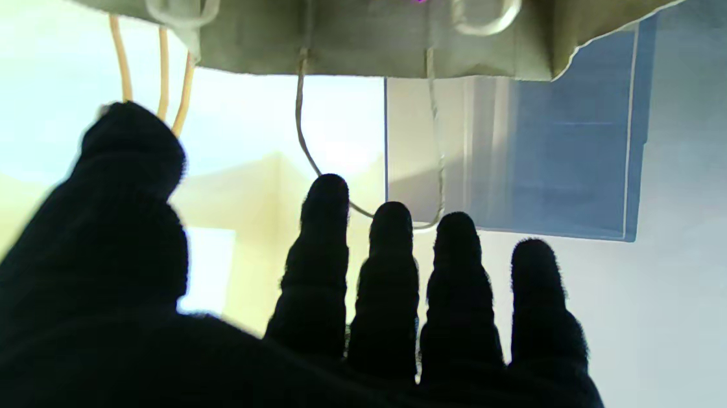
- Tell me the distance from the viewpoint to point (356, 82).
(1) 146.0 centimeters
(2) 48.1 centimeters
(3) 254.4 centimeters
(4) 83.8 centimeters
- (2) 48.1 centimeters
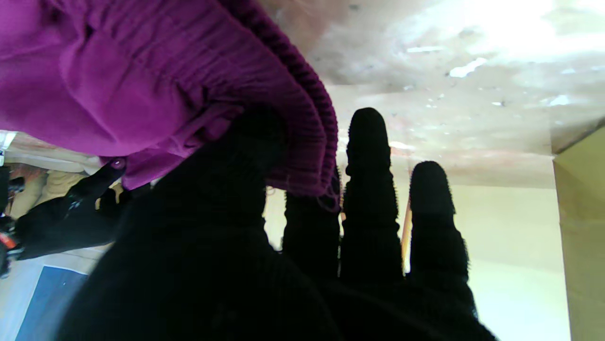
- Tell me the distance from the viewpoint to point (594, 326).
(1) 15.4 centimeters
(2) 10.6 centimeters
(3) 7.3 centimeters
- (1) 15.4 centimeters
